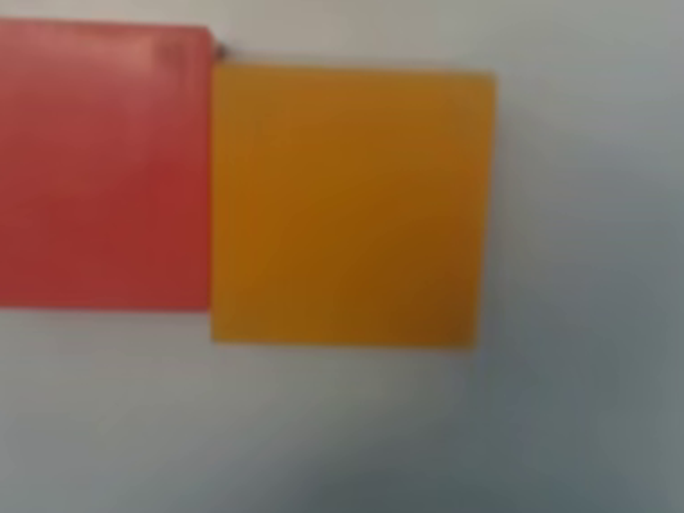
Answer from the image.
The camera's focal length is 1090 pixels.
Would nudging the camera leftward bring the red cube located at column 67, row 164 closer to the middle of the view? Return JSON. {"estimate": "yes"}
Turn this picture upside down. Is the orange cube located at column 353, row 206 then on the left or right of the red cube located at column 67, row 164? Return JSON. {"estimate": "left"}
